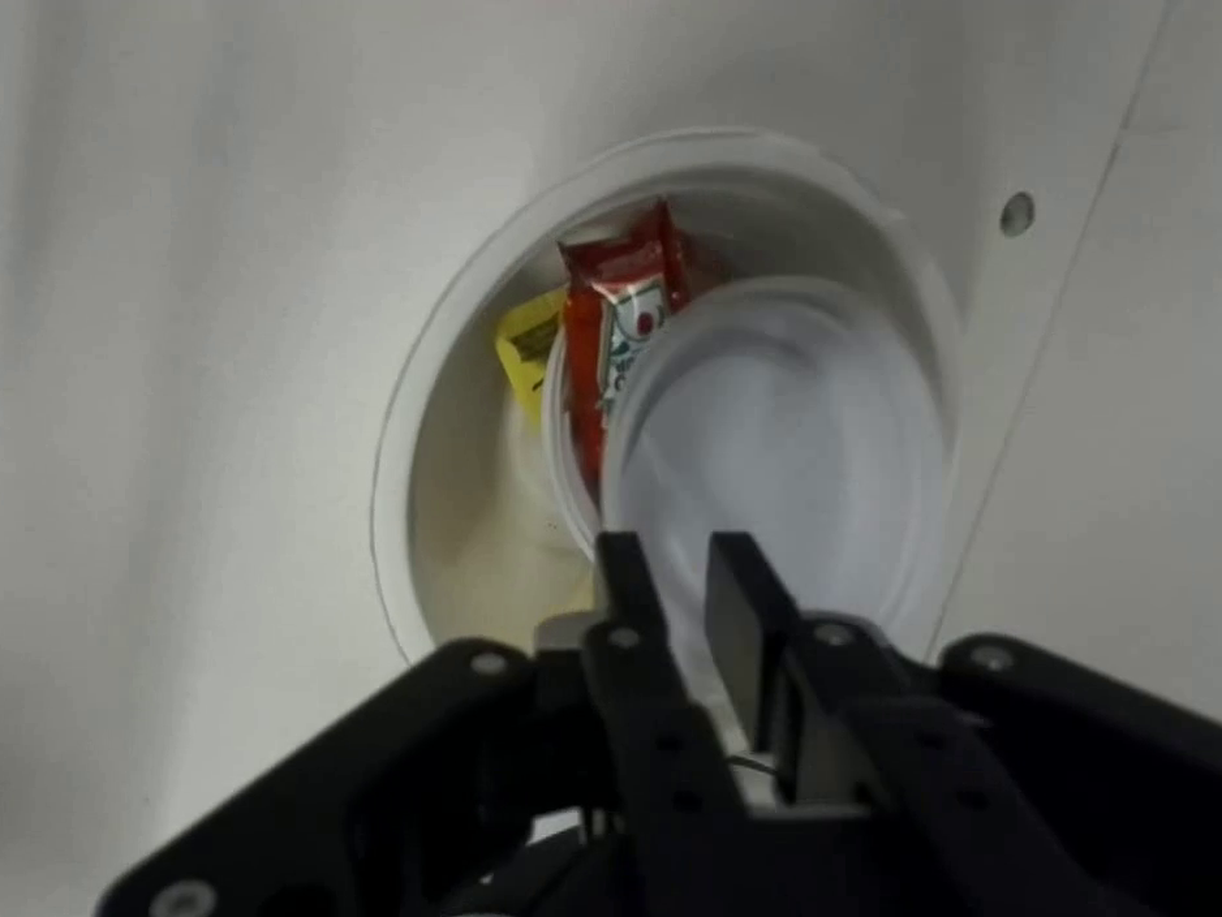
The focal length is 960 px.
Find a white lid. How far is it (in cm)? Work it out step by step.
Location: (773, 444)
Edges: (611, 529), (939, 414)
Size in pixels = √((939 − 611)² + (529 − 414)²) = 348 px
Actual size ≈ 8.0 cm
Distance = focal length × actual size ÷ size in pixels = 960 × 8.0 ÷ 348 = 22.1 cm
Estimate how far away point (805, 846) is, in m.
0.091
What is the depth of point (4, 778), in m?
0.241
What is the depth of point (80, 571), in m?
0.231
